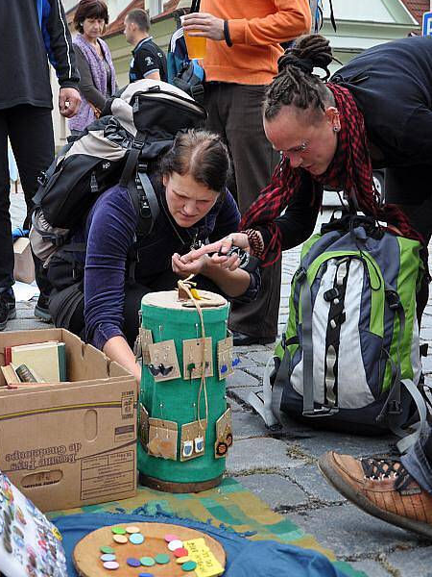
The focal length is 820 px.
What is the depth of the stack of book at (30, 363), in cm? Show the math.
Edges: (2, 368), (66, 364)
Real size ≈ 21.0 cm
Size in the image = √((66 − 2)² + (368 − 364)²) = 64 px
Distance from the camera = focal length × real size ÷ size in the image = 820 × 21.0 ÷ 64 = 269.1 cm
